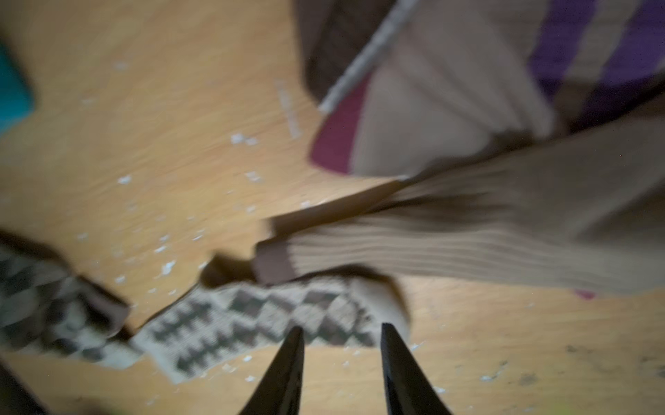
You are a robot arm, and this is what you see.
**Question:** What distance is there between pixel (494, 160) and pixel (549, 119), in inches? Digits only.
**Answer:** 1.1

**Question:** does the camera sit more than 2 inches from pixel (549, 119)
**Answer:** Yes.

**Question:** Pixel (534, 122) is how far from pixel (242, 370), in inches? Digits only.
**Answer:** 12.3

**Question:** What's the depth to pixel (452, 236), in inches? Digits only.
**Answer:** 4.9

